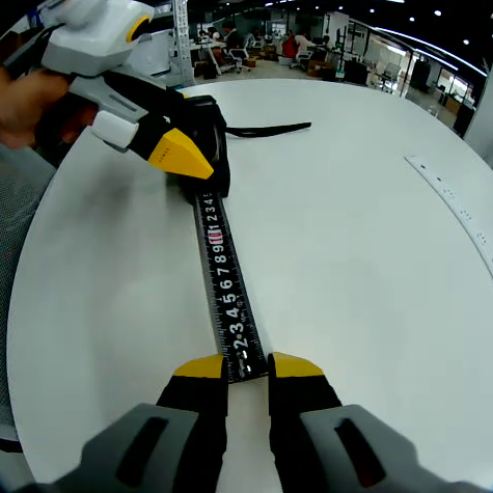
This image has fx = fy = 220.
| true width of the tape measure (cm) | 2.3 |
